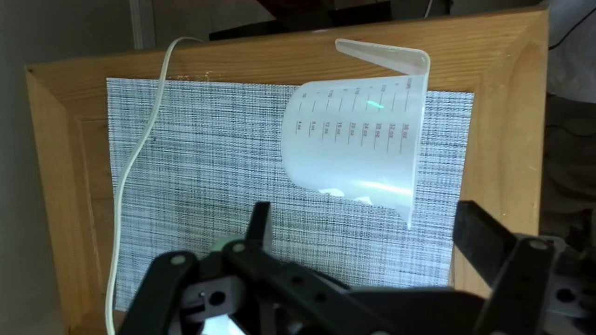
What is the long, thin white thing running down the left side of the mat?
It is a white cable.
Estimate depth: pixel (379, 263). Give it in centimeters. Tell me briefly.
The depth is 40.8 cm.
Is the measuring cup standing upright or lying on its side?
The measuring cup is lying on its side.
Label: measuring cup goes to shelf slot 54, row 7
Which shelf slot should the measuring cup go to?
The measuring cup should go to shelf slot 54.
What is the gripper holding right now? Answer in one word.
Nothing
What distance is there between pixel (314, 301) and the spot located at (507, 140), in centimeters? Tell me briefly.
35.3 cm or so.
